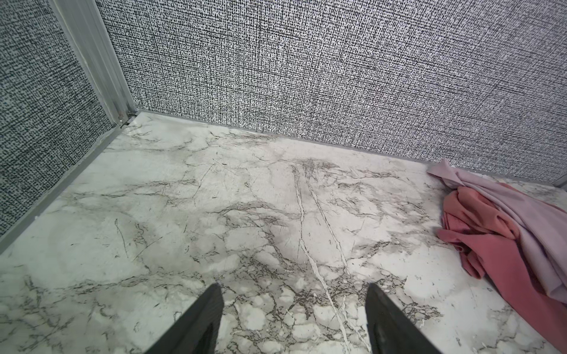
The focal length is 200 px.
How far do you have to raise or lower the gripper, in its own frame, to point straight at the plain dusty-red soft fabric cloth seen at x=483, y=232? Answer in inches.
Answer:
5.1 inches down
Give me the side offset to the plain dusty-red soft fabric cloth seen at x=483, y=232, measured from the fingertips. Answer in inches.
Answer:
12.7 inches to the right
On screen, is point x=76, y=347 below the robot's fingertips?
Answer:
yes
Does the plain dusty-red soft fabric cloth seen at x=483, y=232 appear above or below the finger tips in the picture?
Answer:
above
